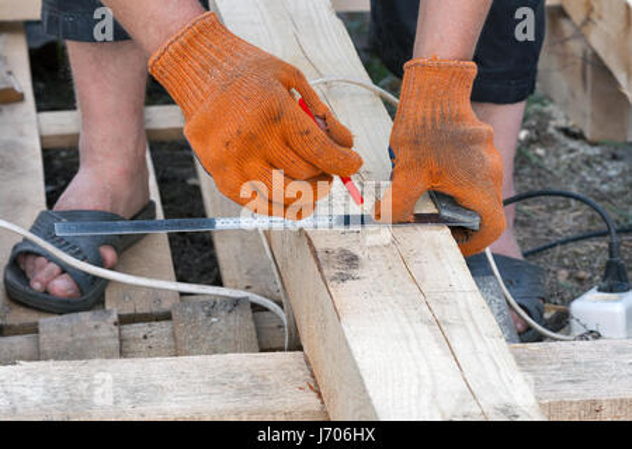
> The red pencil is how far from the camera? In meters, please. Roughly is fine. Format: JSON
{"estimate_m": 1.3}
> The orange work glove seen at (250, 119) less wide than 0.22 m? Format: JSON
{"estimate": true}
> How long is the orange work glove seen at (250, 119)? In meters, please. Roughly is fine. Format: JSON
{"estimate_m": 0.2}
